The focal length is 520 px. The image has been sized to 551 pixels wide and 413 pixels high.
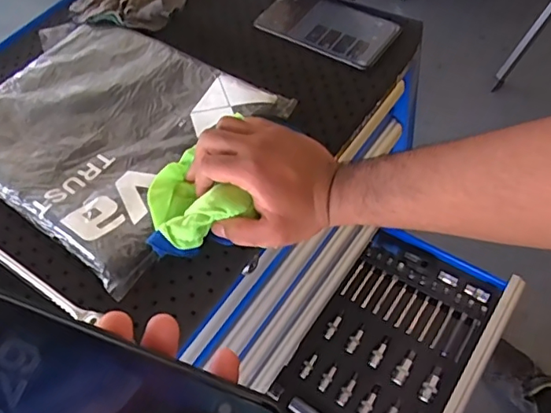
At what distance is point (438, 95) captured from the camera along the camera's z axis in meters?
1.786

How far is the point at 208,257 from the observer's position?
455 mm

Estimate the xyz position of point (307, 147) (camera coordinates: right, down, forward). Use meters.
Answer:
(0.029, -0.053, 0.466)

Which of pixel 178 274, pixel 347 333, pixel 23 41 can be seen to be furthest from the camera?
pixel 347 333

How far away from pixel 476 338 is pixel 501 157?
50.9 centimetres

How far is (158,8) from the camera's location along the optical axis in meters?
0.645

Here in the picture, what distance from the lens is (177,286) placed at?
0.446m

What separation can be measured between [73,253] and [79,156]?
0.116 m

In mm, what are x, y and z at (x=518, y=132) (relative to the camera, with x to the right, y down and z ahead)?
(157, -48, 333)

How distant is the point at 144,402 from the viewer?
0.220 meters

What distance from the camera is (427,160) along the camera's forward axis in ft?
1.240

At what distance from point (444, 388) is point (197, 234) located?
0.488 metres

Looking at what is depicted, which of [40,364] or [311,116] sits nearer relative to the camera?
[40,364]

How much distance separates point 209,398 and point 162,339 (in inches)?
1.28

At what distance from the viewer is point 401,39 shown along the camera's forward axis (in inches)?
21.93

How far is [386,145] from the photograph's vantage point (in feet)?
2.306

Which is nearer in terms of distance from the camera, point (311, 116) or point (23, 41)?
point (311, 116)

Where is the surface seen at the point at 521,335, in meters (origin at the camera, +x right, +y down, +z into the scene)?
(0.637, 0.332, 1.370)

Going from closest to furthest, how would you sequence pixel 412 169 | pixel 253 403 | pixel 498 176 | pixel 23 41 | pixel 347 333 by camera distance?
pixel 253 403 < pixel 498 176 < pixel 412 169 < pixel 23 41 < pixel 347 333

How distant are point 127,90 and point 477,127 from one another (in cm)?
153.0

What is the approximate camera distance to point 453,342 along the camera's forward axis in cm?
77.4

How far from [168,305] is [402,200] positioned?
206mm

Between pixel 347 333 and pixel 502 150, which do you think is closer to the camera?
pixel 502 150
